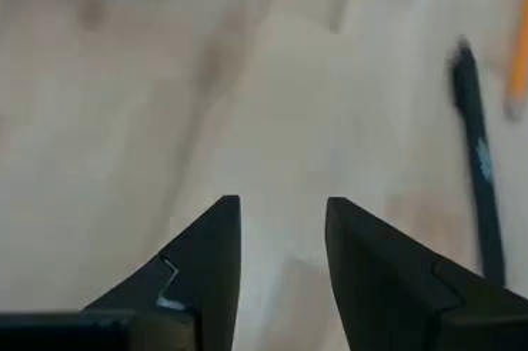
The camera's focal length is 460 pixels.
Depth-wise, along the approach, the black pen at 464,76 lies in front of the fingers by 16.0 centimeters.
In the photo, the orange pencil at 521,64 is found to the right of the gripper.
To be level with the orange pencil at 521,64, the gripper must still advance 17.6 centimeters.
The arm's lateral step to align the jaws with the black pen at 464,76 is 11.5 centimeters right.
